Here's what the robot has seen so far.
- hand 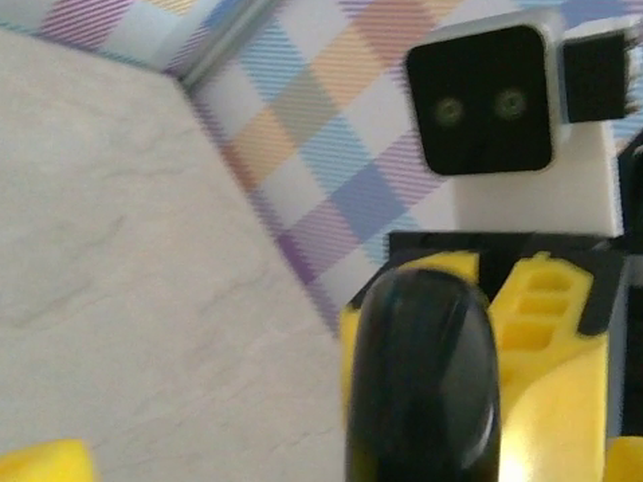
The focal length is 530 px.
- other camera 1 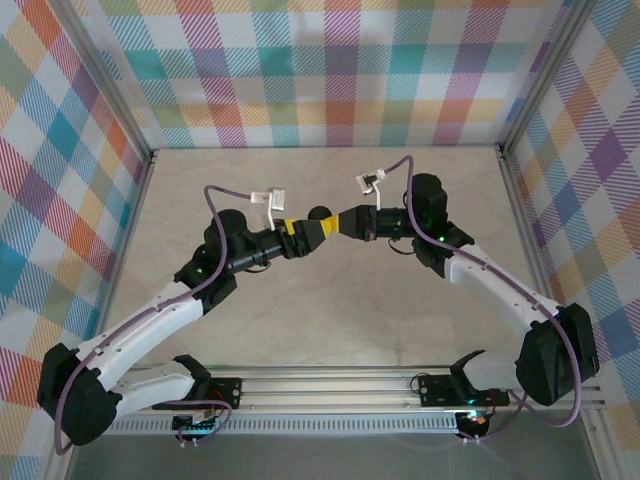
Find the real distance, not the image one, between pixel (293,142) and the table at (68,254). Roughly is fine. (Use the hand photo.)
~425 millimetres
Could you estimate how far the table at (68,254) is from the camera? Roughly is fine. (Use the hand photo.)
~466 millimetres
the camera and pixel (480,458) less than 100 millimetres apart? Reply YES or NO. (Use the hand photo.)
YES
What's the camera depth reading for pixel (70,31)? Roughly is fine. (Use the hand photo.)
~671 millimetres
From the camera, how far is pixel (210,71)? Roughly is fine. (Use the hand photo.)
~855 millimetres
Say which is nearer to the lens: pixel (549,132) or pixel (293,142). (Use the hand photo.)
pixel (549,132)
